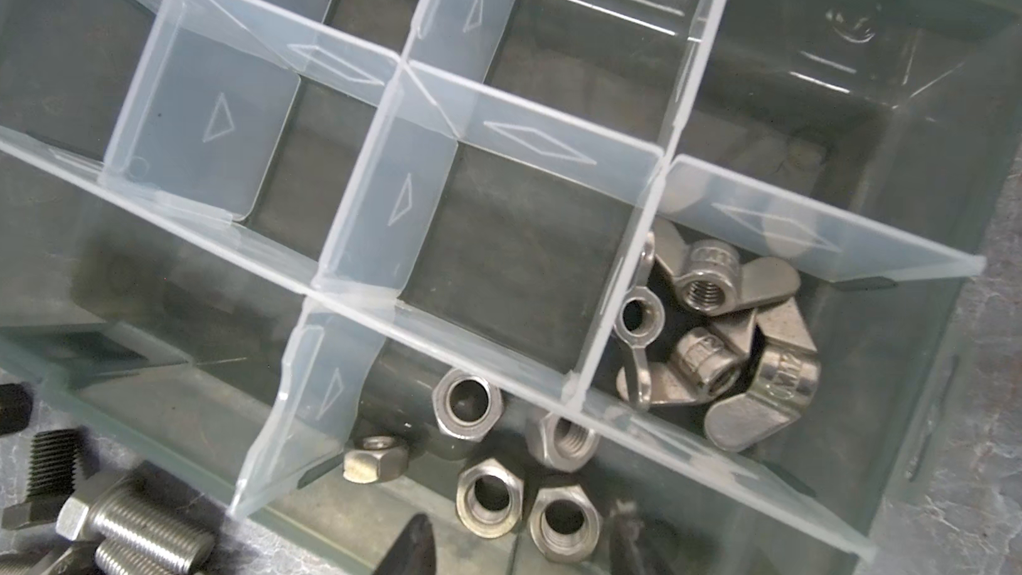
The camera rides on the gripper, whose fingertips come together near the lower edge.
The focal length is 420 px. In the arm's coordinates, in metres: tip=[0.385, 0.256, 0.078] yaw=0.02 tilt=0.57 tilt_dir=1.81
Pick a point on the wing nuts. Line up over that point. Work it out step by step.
Wing nuts: at (716, 340)
Where the gripper would land: (541, 462)
Gap right in the image ≈ 0.059 m
Gap up in the image ≈ 0.044 m
Image right, in the arm's axes = (cos(yaw), sin(yaw)) = (cos(0.02), sin(0.02)) = (1.000, 0.020)
Image up, in the arm's axes = (-sin(yaw), cos(yaw)) = (-0.020, 1.000)
Move = gap right * image right + gap up * image up = 0.059 * (1.000, 0.020) + 0.044 * (-0.020, 1.000) = (0.058, 0.045) m
Goal = tip + move = (0.385, 0.256) + (0.058, 0.045) = (0.443, 0.301) m
Distance to move = sqrt(0.058^2 + 0.045^2) = 0.073 m
Lined up already (within 0.02 m)? 0.073 >= 0.02, so no
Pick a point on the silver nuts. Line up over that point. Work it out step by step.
Silver nuts: at (491, 496)
Where the gripper would land: (541, 462)
Gap right in the image ≈ -0.017 m
Gap up in the image ≈ -0.010 m
Image right, in the arm's axes = (cos(yaw), sin(yaw)) = (cos(0.02), sin(0.02)) = (1.000, 0.020)
Image up, in the arm's axes = (-sin(yaw), cos(yaw)) = (-0.020, 1.000)
Move = gap right * image right + gap up * image up = -0.017 * (1.000, 0.020) + (-0.010) * (-0.020, 1.000) = (-0.017, -0.010) m
Goal = tip + move = (0.385, 0.256) + (-0.017, -0.010) = (0.368, 0.246) m
Distance to move = sqrt((-0.017)^2 + (-0.010)^2) = 0.01972 m
Lined up already (within 0.02 m)? 0.01972 < 0.02, so yes
